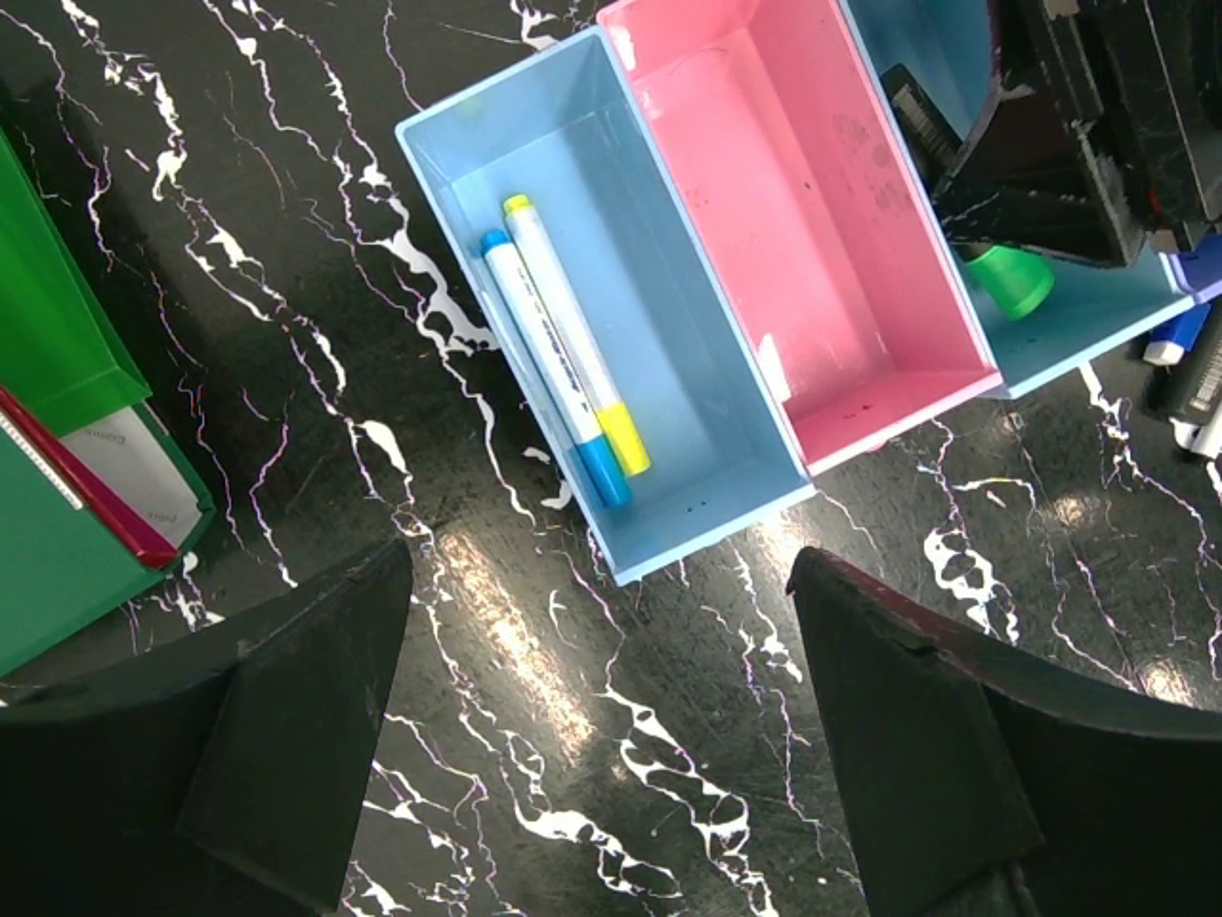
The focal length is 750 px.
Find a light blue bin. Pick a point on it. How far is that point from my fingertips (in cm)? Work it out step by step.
Where the fingertips would meet: pixel (604, 562), depth ≈ 14.9 cm
Light blue bin: pixel (554, 132), depth ≈ 30.4 cm
Ahead = object depth - fingertip depth = 30.4 - 14.9 = 15.5 cm
Right of the fingertips ≈ -2.2 cm
Down from the fingertips ≈ -15.6 cm
Straight-line distance = √(ahead² + right² + down²) = √(15.5² + (-2.2)² + (-15.6)²) = 22.1 cm
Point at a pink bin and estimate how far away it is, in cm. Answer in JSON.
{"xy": [757, 94], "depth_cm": 30.9}
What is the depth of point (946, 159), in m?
0.27
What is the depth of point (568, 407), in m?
0.31
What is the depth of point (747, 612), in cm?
33.7
